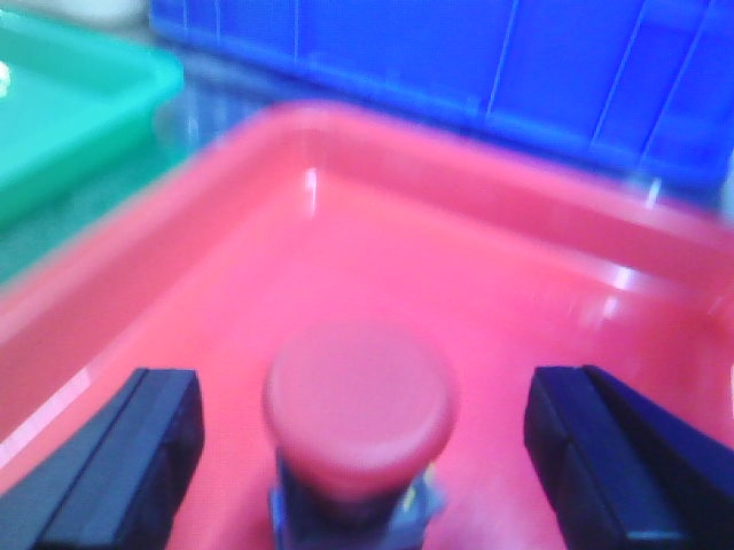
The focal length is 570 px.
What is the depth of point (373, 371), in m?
0.120
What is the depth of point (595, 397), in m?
0.098
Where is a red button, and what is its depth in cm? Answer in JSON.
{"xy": [360, 400], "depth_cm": 11.4}
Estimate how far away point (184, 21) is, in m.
0.405
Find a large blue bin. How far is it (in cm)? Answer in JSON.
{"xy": [621, 85], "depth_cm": 30.7}
